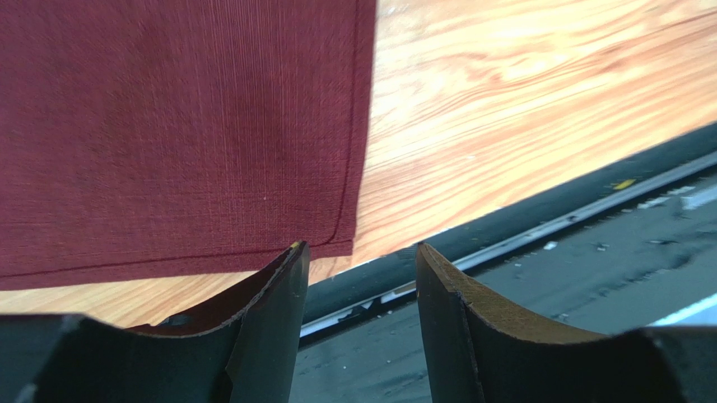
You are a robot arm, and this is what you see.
| the maroon cloth napkin at column 185, row 104 fingertip range | 9.6cm |
